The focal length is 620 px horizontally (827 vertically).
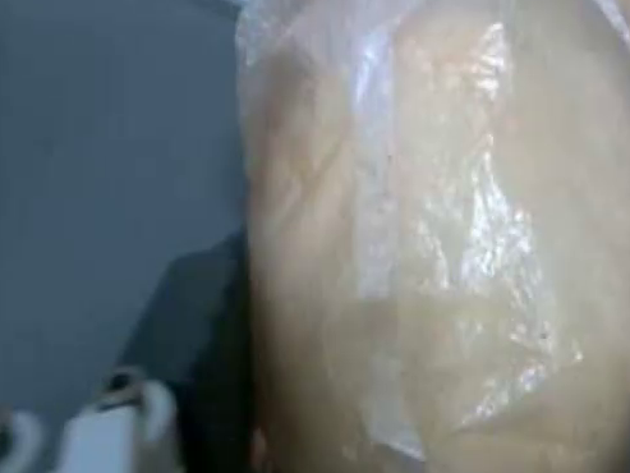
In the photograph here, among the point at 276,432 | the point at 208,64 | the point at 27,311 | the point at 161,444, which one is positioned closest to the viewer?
the point at 161,444

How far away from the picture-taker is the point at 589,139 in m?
0.088

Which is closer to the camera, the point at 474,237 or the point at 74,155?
the point at 474,237

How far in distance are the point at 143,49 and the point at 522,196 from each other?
0.127 metres

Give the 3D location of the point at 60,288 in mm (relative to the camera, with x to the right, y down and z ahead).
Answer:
(-54, 8, 142)

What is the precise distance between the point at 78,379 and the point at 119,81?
0.069 meters

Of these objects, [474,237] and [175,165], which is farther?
[175,165]

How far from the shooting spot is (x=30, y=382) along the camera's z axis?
130 millimetres

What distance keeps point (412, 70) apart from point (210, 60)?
10.1cm

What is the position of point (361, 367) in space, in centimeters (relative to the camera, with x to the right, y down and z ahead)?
(0.7, 1.4, 8.8)

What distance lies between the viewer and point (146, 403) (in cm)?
8.3

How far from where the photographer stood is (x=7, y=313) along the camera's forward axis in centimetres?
13.9

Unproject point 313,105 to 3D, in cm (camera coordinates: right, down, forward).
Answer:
(0.0, -1.5, 9.6)

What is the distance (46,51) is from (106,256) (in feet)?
0.195

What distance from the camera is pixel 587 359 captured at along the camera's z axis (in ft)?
0.273

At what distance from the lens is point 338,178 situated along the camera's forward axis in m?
0.091

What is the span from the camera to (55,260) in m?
0.146

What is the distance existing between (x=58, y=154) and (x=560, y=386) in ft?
0.420

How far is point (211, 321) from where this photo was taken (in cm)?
9.4

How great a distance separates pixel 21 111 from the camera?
0.553ft

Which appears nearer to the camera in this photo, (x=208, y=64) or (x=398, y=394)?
(x=398, y=394)

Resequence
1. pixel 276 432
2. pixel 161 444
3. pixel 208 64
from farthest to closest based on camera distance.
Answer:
pixel 208 64
pixel 276 432
pixel 161 444

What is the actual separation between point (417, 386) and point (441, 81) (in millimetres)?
33
